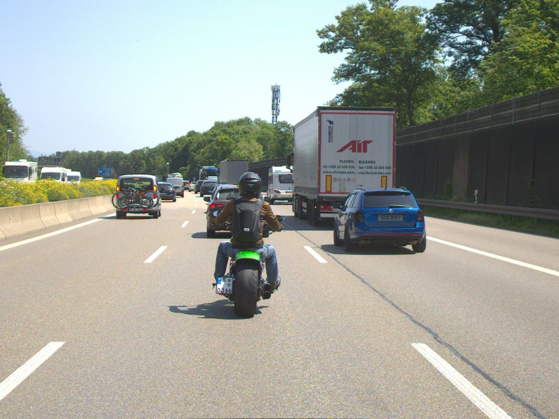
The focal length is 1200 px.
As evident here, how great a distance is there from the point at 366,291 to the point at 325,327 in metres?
4.36

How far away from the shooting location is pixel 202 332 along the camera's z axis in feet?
40.3

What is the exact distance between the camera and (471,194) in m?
59.2

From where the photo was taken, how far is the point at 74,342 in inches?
449

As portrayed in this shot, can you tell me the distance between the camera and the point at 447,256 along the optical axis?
25.2 meters

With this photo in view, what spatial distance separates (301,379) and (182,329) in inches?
131

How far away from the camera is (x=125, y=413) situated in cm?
797

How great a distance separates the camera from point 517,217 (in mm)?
45731

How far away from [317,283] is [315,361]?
807 centimetres

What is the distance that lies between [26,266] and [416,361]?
12.6m

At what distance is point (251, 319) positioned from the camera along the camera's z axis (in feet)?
42.3

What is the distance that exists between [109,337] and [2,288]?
5.84 m

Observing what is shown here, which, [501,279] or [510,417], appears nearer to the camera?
[510,417]

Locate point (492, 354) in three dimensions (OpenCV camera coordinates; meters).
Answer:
(1.94, 1.31, 10.93)

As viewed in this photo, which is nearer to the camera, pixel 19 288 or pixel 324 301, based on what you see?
pixel 324 301

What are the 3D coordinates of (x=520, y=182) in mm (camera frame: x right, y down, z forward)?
(9958, -1126, 49563)

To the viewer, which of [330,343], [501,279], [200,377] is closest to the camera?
[200,377]

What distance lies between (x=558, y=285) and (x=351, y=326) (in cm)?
641

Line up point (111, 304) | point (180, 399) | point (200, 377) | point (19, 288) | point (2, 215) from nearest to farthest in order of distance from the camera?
point (180, 399)
point (200, 377)
point (111, 304)
point (19, 288)
point (2, 215)

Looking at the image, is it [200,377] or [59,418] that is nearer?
[59,418]

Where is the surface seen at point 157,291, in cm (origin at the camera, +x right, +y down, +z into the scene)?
(-171, 114, 1670)

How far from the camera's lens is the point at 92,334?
39.5ft

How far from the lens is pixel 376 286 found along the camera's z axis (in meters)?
18.1
